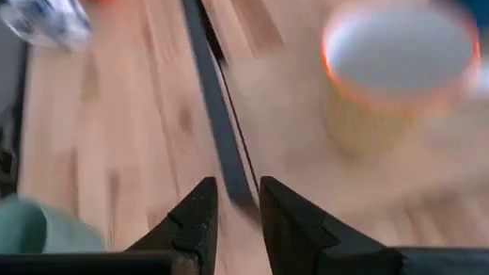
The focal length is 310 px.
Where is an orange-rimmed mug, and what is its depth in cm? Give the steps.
Location: (424, 38)
Edges: (398, 1), (405, 130)
Span in the image = sqrt((405 - 398)^2 + (130 - 1)^2) = 129 px
True span ≈ 8.5 cm
Distance = focal length * true span / span in the image = 310 * 8.5 / 129 = 20.4 cm
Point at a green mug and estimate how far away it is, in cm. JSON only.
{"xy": [21, 227], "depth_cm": 30.2}
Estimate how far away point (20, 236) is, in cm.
30.7
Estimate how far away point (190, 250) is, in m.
0.058
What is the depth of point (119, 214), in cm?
35.5
